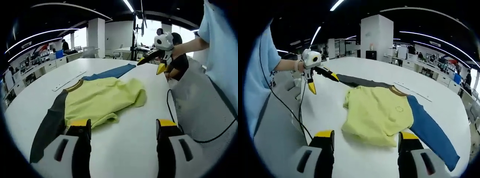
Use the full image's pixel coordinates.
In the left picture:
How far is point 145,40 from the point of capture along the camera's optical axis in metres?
3.951

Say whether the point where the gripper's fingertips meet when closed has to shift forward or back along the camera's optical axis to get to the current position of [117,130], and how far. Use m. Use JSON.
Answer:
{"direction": "forward", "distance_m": 0.058}

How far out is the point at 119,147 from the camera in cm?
14.1

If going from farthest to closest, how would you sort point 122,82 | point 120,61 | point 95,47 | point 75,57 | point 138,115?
point 95,47 → point 75,57 → point 120,61 → point 122,82 → point 138,115

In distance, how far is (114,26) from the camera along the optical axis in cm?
398.1

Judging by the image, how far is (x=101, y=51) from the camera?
4167 mm

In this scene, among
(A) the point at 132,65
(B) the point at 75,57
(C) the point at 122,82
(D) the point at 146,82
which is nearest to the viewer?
(C) the point at 122,82

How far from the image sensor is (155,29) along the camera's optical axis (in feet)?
11.270

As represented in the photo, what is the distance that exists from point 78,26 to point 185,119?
21.308ft

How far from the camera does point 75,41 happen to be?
14.639ft

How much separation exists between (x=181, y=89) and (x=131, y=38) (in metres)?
4.960

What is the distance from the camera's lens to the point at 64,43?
2996 mm

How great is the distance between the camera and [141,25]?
4.657ft

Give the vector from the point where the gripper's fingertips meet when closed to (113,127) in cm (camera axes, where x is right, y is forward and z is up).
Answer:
(-2.3, 6.6, -5.9)

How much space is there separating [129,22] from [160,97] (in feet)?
17.421

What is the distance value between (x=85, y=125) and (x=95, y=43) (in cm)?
463.8

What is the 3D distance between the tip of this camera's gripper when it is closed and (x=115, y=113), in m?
0.117

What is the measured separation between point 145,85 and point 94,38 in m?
4.485

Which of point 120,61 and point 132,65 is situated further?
point 120,61

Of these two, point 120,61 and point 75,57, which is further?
point 75,57

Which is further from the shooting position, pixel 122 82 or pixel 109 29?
pixel 109 29

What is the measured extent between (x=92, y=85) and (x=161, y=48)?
36.0cm

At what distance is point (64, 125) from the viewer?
0.162 m

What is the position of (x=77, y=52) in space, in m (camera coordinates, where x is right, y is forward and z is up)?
(-1.624, 2.290, 1.240)

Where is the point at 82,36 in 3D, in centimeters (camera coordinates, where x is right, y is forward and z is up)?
(-284.4, 420.4, 359.4)

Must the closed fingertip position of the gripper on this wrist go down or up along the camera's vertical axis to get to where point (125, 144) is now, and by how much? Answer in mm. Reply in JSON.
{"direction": "down", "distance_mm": 87}

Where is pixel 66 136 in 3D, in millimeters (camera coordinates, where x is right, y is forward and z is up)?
(-57, 53, -52)
